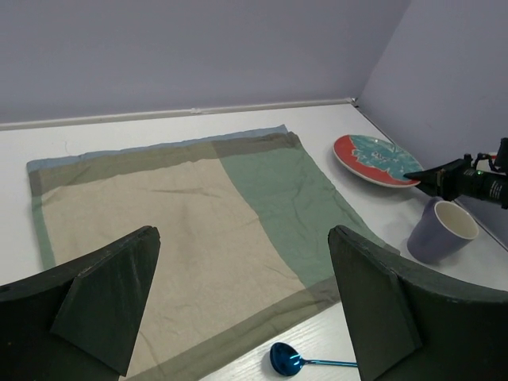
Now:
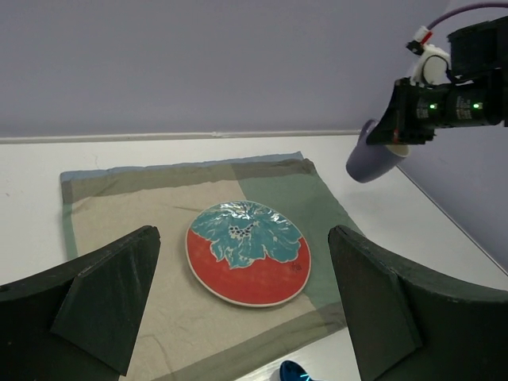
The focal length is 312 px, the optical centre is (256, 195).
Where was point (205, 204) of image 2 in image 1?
[186, 185]
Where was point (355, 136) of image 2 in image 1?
[341, 106]
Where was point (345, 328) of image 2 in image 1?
[336, 305]
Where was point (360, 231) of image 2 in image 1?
[349, 204]
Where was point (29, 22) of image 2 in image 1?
out of view
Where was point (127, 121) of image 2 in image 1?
[97, 101]
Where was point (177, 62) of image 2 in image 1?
[145, 33]
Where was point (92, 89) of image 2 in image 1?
[53, 67]
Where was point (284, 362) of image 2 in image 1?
[274, 344]
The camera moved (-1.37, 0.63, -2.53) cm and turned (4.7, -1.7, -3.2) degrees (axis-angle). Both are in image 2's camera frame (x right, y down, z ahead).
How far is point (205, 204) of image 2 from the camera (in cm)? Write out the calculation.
Same point in image 1: (186, 185)
Lens distortion: small
Corrected for the turn = (186, 185) rotated by (-4.7, 1.7, 3.2) degrees = (196, 207)
Disparity in x = 196 - 205 = -9 px, too small to triangulate
Estimated depth ≈ 58.3 cm
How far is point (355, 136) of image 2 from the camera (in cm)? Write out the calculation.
Same point in image 1: (341, 106)
Lens distortion: small
Corrected for the turn = (341, 106) rotated by (-4.7, 1.7, 3.2) degrees = (353, 137)
Disparity in x = 353 - 355 = -2 px, too small to triangulate
Estimated depth ≈ 96.4 cm
